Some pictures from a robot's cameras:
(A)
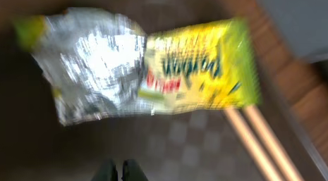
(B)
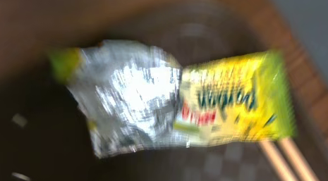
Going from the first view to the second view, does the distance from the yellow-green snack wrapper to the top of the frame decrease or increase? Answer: increase
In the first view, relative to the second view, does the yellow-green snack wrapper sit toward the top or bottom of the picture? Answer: top
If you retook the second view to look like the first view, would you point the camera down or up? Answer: down
